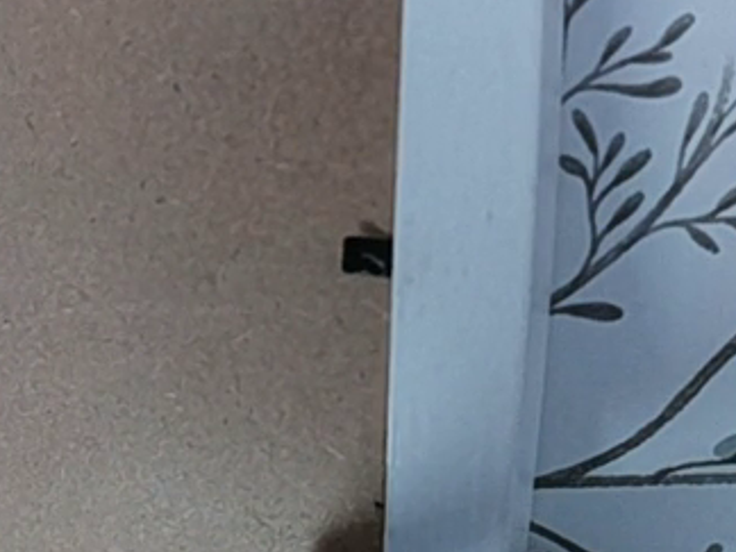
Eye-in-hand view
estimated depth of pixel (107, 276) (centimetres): 10.5
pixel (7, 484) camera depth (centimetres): 12.1
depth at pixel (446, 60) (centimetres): 8.0
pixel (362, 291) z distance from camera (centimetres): 9.1
